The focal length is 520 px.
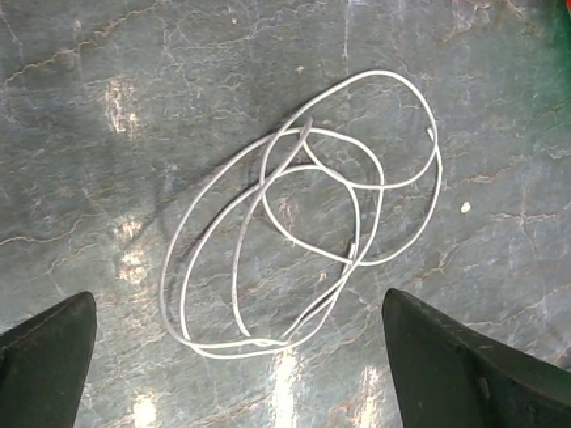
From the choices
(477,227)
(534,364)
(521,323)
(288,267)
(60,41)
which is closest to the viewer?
(534,364)

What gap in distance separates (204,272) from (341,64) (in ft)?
0.337

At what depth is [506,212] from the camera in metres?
0.313

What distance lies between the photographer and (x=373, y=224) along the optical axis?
0.245m

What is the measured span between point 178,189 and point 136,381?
8.3 centimetres

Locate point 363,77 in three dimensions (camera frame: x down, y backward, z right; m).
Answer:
(-0.058, -0.226, 0.033)

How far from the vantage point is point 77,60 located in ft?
0.527

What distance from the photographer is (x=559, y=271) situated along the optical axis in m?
0.370

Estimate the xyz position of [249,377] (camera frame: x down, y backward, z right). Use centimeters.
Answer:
(7.8, -24.1, -1.7)

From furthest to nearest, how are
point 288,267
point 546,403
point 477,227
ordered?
point 477,227
point 288,267
point 546,403

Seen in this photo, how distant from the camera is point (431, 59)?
0.244 metres

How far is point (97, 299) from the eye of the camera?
187 mm

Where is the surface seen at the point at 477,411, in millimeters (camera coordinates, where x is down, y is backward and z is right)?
(35, -90, 33)

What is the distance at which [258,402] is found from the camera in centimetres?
24.9

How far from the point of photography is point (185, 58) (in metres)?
0.180

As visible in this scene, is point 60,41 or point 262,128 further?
point 262,128

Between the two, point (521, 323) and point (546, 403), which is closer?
point (546, 403)

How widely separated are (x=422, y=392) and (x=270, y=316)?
125 mm

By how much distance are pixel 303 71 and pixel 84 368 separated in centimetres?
13.8

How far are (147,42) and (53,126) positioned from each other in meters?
0.042

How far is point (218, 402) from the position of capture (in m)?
0.234

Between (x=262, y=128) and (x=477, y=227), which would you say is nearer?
(x=262, y=128)

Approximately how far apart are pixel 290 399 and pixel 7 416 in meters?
0.189
